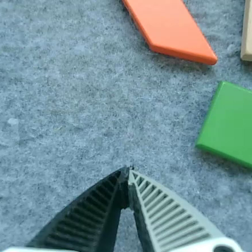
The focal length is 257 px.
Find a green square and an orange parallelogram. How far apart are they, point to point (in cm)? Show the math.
Green square: at (242, 133), depth ≈ 12.4 cm
Orange parallelogram: at (168, 27), depth ≈ 13.1 cm
Gap across the image ≈ 6.4 cm
Depth gap = 13.1 − 12.4 = 0.7 cm
Distance = √(gap across the image² + depth gap²) = √(6.4² + 0.7²) = 6.4 cm
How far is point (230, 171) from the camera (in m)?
0.132
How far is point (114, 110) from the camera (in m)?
0.140
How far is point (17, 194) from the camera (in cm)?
13.9
